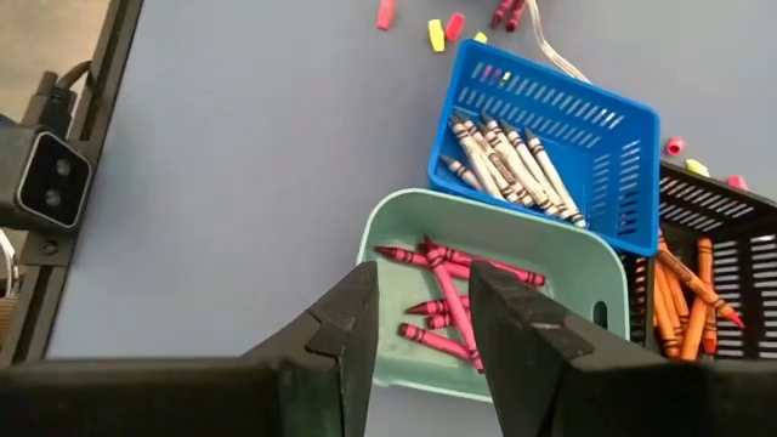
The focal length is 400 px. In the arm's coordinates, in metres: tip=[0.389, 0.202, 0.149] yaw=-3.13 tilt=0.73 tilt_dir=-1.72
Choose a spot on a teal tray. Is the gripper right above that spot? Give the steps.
Teal tray: pixel (401, 213)
Where the gripper would land: (371, 331)
Gap right in the picture ≈ 0.012 m
Gap up in the picture ≈ 0.065 m
Picture right, in the arm's axes = (cos(yaw), sin(yaw)) = (cos(-3.13), sin(-3.13)) = (-1.000, -0.012)
Picture up, in the arm's axes = (-sin(yaw), cos(yaw)) = (0.012, -1.000)
Move = gap right · picture right + gap up · picture up = 0.012 · (-1.000, -0.012) + 0.065 · (0.012, -1.000) = (-0.011, -0.065) m
Target = tip + move = (0.389, 0.202) + (-0.011, -0.065) = (0.378, 0.137) m
Length of the move = √((-0.011)² + (-0.065)²) = 0.066 m
Lined up (within 0.02 m)? 0.066 ≥ 0.02, so no
